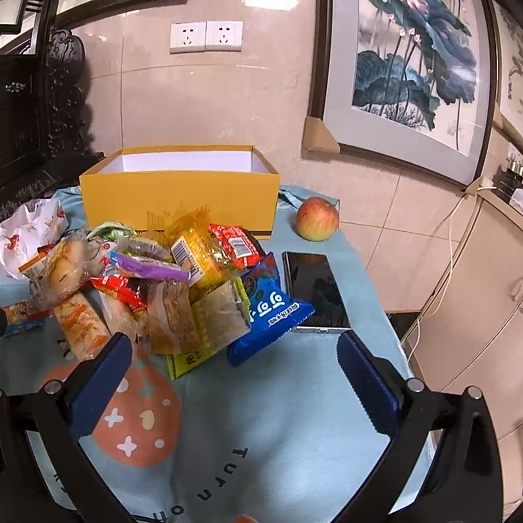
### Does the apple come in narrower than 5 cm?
No

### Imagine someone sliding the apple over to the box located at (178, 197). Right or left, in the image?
Left

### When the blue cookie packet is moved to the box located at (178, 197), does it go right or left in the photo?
Left

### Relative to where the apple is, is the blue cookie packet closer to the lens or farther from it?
Closer

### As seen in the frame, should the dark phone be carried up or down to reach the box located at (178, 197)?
Up

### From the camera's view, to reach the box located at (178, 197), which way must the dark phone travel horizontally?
Left

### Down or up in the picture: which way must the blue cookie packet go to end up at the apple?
Up

